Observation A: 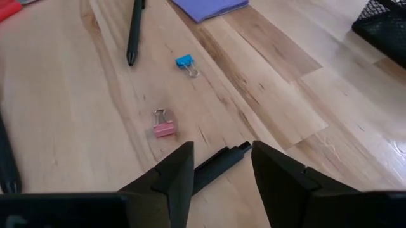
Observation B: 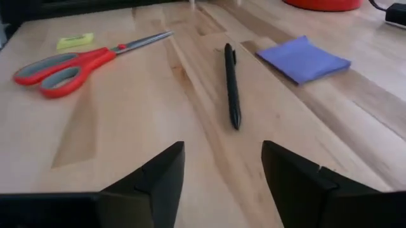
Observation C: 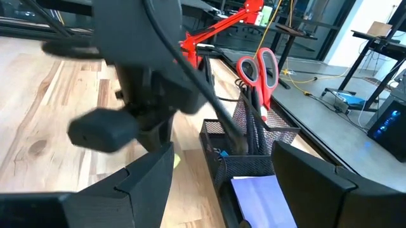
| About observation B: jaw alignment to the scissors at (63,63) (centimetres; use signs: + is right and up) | [-17.3, 2.9] |
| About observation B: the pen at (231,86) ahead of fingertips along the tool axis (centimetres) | 10.0 |
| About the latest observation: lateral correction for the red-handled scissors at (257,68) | right |
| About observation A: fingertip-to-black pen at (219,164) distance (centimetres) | 2.8 |
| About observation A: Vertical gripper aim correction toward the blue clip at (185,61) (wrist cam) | up |
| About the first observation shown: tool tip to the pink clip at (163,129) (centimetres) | 6.1 |
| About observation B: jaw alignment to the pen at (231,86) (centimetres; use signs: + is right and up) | [1.3, 1.1] |
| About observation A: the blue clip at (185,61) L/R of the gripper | left |
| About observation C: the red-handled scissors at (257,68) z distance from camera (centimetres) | 31.5 |
